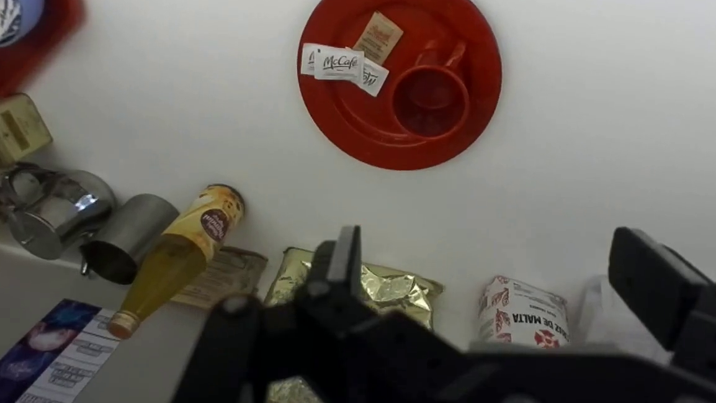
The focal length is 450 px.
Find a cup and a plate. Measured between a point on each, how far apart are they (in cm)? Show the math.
Cup: at (430, 103), depth ~ 59.6 cm
Plate: at (400, 153), depth ~ 64.1 cm
Offset across the image ~ 7.3 cm
Depth offset = 64.1 - 59.6 = 4.5 cm
Straight-line distance = sqrt(offset across the image**2 + depth offset**2) = sqrt(7.3**2 + 4.5**2) = 8.6 cm
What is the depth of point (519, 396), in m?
0.074
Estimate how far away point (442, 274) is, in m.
0.765
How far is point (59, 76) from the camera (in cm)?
68.5
